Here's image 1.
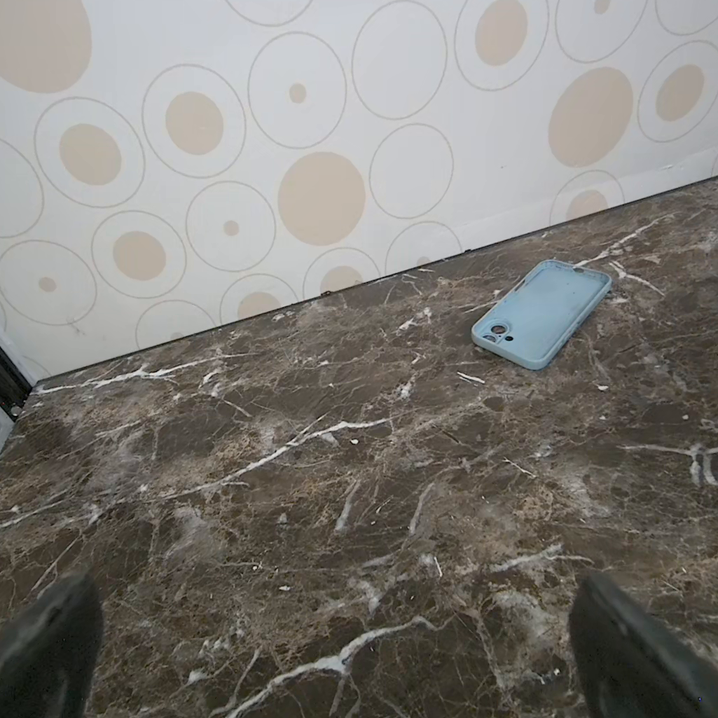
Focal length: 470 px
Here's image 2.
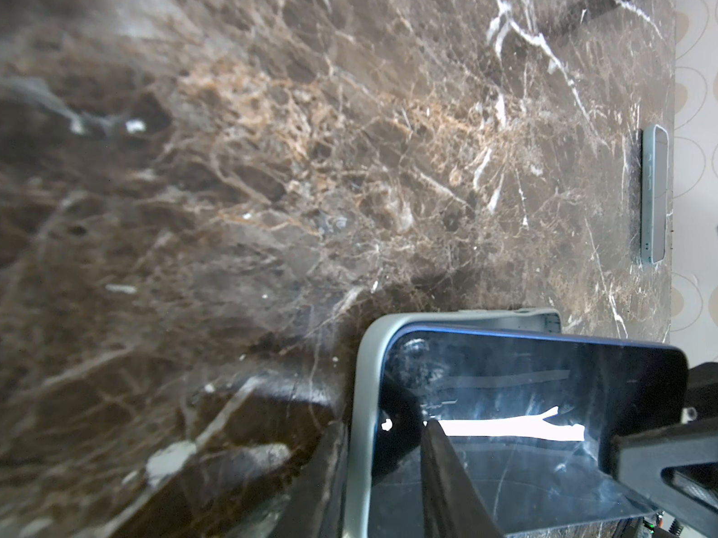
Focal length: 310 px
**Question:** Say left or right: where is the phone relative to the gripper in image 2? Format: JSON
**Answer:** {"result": "right"}

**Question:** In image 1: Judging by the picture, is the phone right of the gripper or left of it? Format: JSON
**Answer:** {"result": "right"}

